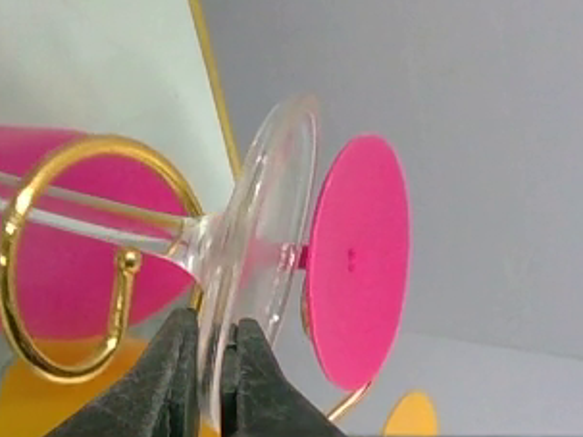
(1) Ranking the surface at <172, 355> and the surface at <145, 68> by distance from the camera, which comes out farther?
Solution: surface at <145, 68>
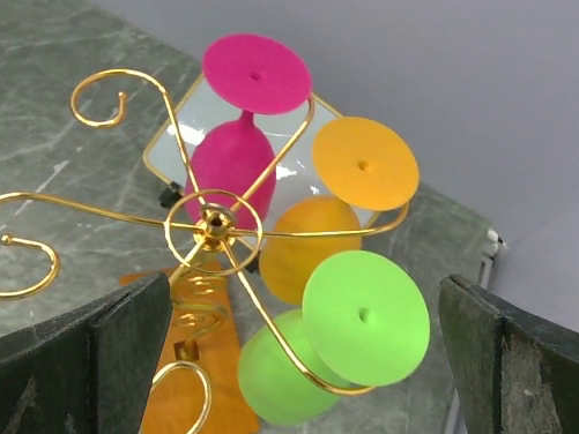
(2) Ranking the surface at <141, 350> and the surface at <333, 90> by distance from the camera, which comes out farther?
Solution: surface at <333, 90>
